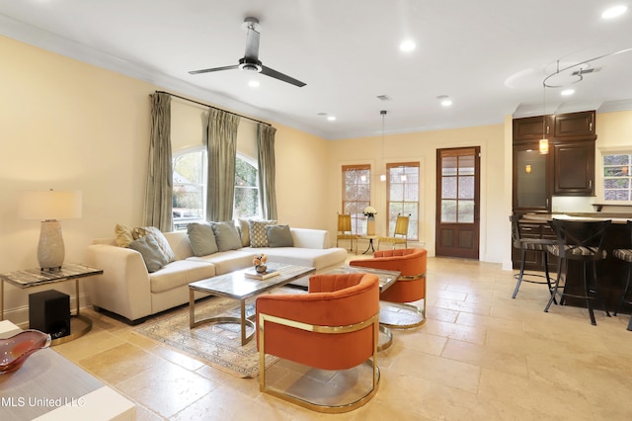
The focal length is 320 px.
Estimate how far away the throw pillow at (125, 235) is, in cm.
365.0
